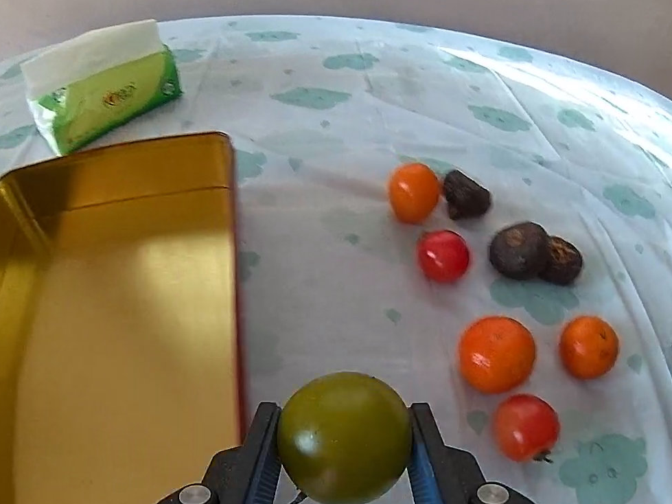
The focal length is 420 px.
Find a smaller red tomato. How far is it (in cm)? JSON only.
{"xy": [441, 250], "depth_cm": 23.3}
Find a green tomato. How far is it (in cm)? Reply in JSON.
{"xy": [345, 433], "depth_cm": 9.8}
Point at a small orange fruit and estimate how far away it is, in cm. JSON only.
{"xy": [497, 349], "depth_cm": 19.3}
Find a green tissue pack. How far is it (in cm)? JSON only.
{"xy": [97, 79], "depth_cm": 27.5}
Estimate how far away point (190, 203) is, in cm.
26.8
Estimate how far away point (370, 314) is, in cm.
23.2
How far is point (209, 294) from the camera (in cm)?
23.1
